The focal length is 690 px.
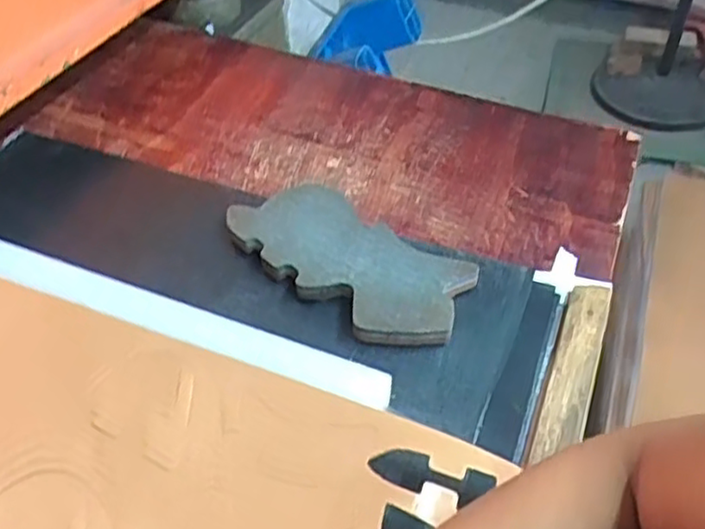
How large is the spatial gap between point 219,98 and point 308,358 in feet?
1.342

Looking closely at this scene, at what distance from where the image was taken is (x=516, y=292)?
61.5cm

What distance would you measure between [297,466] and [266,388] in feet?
0.213

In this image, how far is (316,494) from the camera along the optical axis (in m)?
0.443

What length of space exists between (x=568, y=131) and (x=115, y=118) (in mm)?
519

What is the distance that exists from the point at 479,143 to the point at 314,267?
278 millimetres

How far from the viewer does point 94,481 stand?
44.6 centimetres

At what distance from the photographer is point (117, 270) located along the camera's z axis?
0.638 m

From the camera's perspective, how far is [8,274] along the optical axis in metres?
0.574

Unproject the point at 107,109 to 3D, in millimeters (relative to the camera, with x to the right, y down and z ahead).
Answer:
(-286, -181, 802)

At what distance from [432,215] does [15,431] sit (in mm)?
415

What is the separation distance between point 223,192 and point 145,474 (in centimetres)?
31.7

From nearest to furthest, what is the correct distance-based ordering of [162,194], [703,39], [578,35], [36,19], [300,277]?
1. [300,277]
2. [162,194]
3. [36,19]
4. [703,39]
5. [578,35]

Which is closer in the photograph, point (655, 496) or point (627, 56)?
point (655, 496)

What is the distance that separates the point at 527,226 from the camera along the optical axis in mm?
682

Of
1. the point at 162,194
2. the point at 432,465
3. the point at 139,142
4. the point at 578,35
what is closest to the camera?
the point at 432,465

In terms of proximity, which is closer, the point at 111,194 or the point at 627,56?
the point at 111,194

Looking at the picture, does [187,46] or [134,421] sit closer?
[134,421]

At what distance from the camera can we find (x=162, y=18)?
93.3 cm

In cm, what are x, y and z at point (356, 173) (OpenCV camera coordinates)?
(0.4, -9.7, 73.3)

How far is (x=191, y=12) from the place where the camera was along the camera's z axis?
0.964m

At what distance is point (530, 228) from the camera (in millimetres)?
680

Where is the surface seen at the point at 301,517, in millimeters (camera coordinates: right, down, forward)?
(-32, 159, 434)
